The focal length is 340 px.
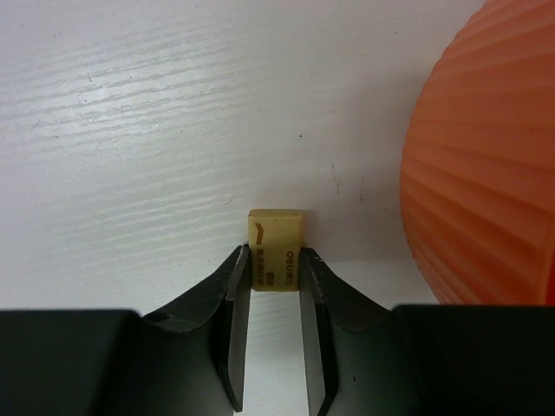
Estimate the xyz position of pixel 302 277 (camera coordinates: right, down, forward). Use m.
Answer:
(0.010, 0.027, 0.129)

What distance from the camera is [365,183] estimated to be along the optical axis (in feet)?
0.46

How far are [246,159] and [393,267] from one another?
0.262 feet

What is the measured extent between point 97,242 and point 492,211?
0.15m

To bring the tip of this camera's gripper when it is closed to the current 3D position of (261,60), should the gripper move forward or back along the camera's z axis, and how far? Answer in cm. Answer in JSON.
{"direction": "back", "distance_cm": 2.0}

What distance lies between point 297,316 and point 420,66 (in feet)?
0.39

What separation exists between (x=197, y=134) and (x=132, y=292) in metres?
0.08

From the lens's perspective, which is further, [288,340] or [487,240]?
[288,340]

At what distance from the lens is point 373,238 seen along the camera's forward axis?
0.15 m

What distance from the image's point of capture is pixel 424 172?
0.11 meters

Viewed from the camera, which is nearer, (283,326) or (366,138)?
(366,138)

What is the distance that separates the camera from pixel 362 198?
14.3 cm

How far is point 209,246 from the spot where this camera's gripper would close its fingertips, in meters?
0.03

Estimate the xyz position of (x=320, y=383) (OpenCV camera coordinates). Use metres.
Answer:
(0.010, 0.038, 0.074)

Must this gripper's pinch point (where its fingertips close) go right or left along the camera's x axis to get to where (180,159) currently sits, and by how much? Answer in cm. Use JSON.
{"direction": "left", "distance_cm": 3.8}

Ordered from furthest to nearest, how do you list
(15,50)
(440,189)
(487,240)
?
(15,50) > (440,189) > (487,240)

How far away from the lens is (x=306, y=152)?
0.454 ft

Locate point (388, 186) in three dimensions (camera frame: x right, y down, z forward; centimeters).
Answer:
(4.7, -0.8, 14.1)

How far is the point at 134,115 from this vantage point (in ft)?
0.45

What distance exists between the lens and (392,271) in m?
0.15

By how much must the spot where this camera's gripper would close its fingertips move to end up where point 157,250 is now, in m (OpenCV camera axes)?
(-0.052, -0.001, 0.002)

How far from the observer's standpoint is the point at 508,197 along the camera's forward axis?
69 mm

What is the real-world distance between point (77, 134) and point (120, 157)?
0.02 meters

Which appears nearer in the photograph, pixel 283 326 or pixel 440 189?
pixel 440 189

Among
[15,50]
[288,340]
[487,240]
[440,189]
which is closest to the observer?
[487,240]

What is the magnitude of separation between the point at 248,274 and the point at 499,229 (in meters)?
0.09

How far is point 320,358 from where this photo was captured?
0.07m
